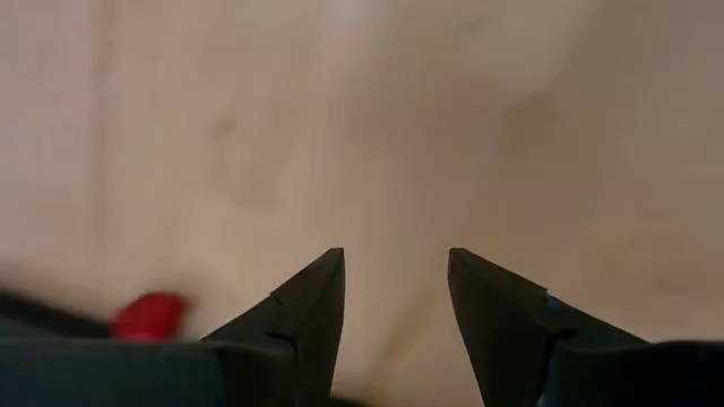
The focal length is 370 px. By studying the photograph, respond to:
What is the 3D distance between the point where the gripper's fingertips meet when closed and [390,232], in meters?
0.084

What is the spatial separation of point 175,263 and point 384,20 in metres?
0.171

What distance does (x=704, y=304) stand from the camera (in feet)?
0.654

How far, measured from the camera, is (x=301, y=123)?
0.568 feet

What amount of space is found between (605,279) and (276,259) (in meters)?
0.180

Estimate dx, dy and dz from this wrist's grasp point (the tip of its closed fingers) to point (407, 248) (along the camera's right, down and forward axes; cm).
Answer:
(1.3, 0.3, 8.7)

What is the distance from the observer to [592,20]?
0.488ft

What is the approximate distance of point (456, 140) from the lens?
6.77 inches

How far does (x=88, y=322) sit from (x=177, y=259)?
3.34 inches

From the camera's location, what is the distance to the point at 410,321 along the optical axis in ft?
0.708

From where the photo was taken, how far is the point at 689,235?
0.184 meters

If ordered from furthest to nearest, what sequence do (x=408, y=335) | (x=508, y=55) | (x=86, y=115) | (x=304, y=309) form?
1. (x=408, y=335)
2. (x=86, y=115)
3. (x=508, y=55)
4. (x=304, y=309)

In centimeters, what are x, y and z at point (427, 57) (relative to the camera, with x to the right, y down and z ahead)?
(2.7, -6.5, 15.8)

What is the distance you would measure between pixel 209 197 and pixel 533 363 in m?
0.173

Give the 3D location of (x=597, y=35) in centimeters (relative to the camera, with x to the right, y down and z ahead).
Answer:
(9.7, -7.1, 15.1)

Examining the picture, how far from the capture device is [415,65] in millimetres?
160

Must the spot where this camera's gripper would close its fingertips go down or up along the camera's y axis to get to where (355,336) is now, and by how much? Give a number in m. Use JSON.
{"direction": "down", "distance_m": 0.059}

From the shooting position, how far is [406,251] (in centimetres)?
19.7

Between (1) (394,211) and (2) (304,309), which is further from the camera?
(1) (394,211)

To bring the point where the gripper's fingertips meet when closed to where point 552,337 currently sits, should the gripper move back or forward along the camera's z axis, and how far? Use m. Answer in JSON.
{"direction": "back", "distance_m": 0.051}

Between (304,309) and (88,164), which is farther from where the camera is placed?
(88,164)

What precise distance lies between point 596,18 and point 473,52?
5.0 cm

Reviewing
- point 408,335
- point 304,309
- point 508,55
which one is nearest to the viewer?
point 304,309

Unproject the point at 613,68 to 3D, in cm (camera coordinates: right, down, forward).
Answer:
(10.6, -6.0, 15.5)

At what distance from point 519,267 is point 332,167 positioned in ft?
0.372

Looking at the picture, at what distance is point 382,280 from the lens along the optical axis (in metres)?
0.206

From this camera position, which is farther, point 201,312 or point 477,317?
point 201,312
